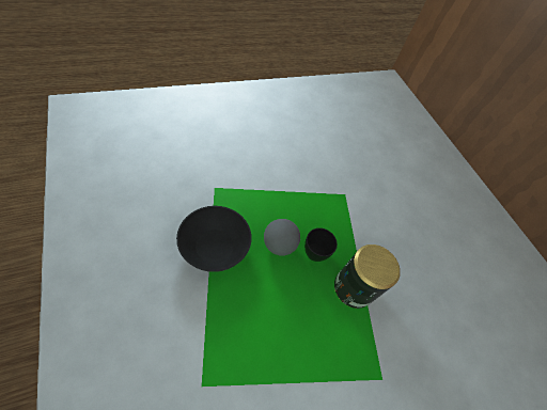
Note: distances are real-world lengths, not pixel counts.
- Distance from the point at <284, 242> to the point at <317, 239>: 91 millimetres
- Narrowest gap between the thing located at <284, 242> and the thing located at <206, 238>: 23 millimetres
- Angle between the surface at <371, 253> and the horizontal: 0°
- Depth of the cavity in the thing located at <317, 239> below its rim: 42 millimetres
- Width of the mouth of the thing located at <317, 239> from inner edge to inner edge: 53 millimetres
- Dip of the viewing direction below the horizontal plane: 56°
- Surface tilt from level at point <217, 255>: 1°
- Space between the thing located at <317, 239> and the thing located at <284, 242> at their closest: 9 millimetres
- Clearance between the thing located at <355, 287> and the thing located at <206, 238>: 163 millimetres
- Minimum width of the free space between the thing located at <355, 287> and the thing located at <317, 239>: 28 millimetres
